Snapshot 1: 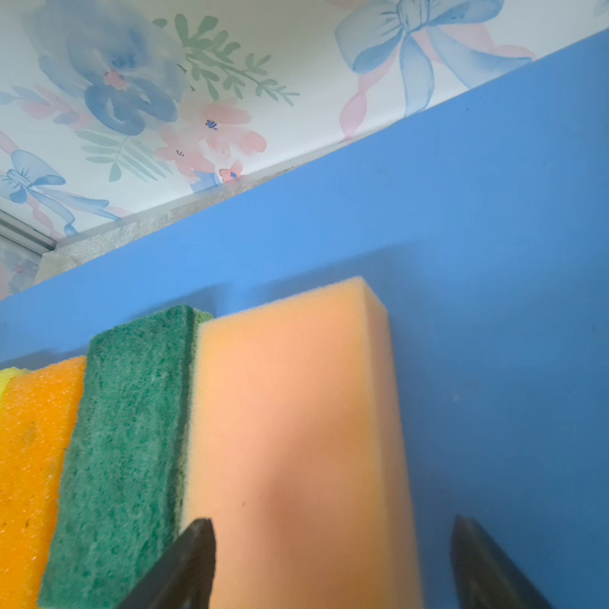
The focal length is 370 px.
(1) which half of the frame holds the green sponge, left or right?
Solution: Left
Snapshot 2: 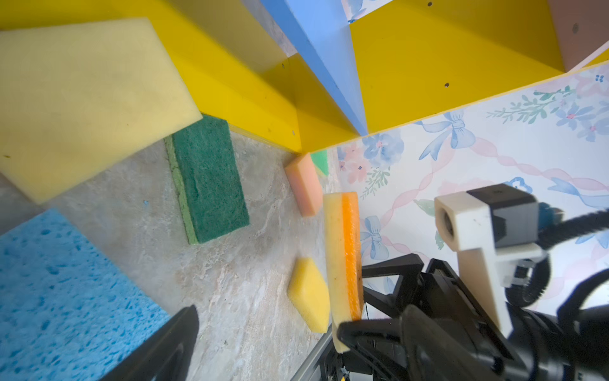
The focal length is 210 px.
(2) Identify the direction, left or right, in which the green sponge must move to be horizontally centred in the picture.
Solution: Right
